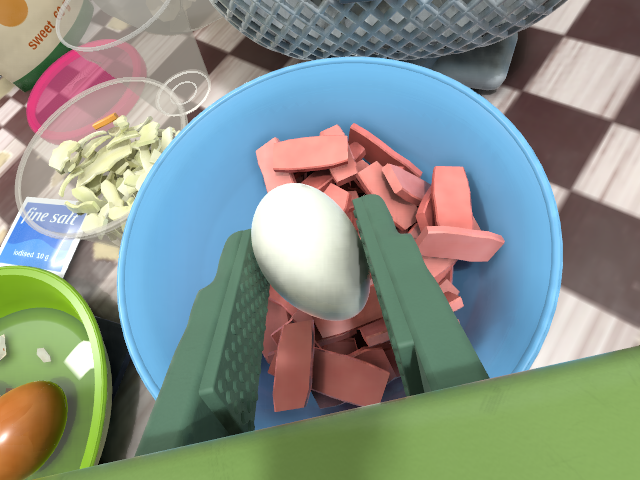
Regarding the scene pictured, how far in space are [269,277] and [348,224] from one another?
0.032 meters

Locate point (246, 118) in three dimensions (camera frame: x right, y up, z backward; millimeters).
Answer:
(-42, 69, -199)

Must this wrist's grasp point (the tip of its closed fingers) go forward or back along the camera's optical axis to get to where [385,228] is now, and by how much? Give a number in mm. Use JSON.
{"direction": "back", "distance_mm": 41}

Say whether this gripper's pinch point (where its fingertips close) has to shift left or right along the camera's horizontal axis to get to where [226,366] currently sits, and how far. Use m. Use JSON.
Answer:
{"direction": "left", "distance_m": 0.017}

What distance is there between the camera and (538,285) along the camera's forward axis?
5.00 inches

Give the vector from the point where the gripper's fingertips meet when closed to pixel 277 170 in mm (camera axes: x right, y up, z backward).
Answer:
(-18, 30, -42)

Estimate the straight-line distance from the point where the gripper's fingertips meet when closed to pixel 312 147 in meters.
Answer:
0.059

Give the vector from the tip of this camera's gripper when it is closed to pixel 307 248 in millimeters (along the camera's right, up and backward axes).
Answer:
(1, -10, 41)

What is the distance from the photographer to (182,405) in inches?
2.77

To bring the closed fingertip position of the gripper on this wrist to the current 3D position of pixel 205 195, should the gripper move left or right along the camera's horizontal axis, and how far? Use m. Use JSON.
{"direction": "left", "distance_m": 0.063}

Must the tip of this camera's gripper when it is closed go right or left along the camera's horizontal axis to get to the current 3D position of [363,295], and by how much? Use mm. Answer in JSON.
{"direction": "right", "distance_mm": 19}

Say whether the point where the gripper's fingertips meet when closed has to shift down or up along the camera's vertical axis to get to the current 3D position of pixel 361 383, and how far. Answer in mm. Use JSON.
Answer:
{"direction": "down", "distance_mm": 68}

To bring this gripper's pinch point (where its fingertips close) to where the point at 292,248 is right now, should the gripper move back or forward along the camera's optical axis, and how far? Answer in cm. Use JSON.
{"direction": "back", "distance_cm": 4.1}

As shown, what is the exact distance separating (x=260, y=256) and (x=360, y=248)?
0.033 m

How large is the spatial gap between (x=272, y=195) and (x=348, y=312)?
0.152 ft

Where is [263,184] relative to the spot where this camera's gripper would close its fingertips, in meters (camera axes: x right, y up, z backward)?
(-0.033, 0.029, -0.084)

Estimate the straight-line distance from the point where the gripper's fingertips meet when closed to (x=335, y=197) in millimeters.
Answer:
47

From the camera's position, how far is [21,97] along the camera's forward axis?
0.373 m

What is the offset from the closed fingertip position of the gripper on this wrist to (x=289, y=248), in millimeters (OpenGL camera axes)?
(-5, -10, 40)

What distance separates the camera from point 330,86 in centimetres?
19.2
